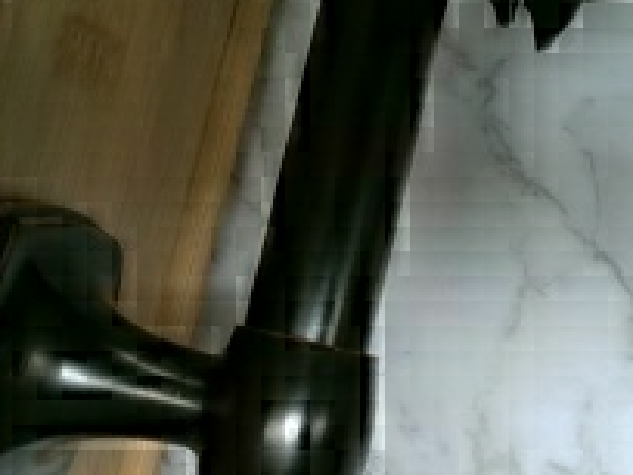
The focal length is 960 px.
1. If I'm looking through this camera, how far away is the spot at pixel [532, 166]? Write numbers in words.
Twenty-three centimetres
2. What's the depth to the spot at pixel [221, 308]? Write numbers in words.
Twenty-two centimetres
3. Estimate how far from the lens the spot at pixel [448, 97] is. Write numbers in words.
Twenty-three centimetres
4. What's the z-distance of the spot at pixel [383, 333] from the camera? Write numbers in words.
Twenty-three centimetres
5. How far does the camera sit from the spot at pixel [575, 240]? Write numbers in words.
Twenty-two centimetres
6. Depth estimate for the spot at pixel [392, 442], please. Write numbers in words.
Twenty-three centimetres
